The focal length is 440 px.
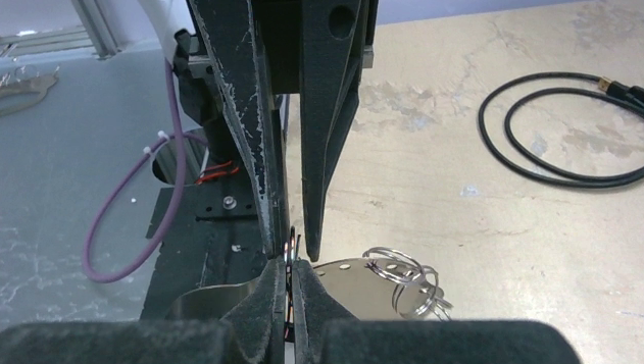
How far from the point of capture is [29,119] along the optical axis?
1.898 feet

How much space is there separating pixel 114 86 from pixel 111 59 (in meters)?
0.084

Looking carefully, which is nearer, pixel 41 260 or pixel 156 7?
pixel 156 7

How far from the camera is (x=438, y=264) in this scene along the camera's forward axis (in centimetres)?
37.4

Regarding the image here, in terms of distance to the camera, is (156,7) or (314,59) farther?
(156,7)

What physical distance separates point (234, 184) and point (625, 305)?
1.122 ft

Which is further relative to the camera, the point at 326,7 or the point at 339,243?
the point at 339,243

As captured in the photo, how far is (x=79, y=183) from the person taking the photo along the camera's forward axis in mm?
480

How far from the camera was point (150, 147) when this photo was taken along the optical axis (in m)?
0.503

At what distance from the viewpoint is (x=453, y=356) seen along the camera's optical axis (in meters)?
0.033

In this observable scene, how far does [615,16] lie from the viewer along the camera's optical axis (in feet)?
1.959

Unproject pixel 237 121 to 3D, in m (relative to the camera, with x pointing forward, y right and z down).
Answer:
(0.139, -0.027, -0.019)

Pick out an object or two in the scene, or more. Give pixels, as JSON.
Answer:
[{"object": "keyring", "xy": [292, 242]}]

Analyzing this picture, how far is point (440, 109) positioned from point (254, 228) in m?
0.252

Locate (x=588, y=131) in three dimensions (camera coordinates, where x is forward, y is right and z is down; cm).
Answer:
(45.9, 26.8, -5.2)

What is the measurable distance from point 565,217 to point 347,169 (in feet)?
0.658

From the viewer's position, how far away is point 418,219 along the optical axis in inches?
16.01

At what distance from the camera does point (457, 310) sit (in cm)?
34.5
